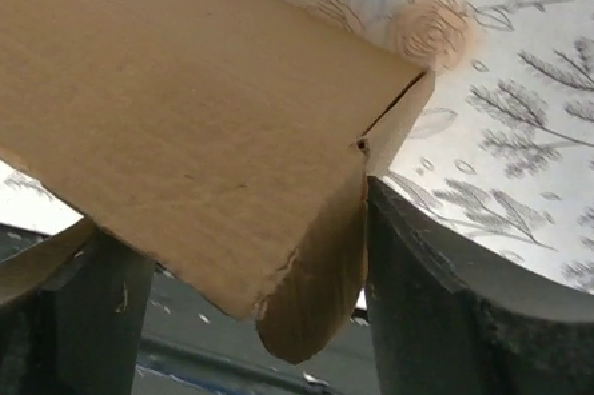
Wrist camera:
> Gripper needs to go left or right to reach the box at (196, 110)?
Left.
